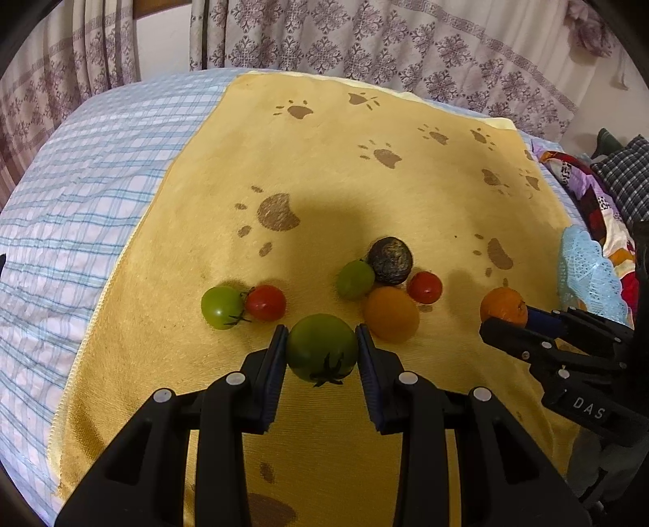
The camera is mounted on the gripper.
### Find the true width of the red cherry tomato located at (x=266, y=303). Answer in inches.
approximately 1.1 inches

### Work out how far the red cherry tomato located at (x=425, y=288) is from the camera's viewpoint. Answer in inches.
approximately 7.4 inches

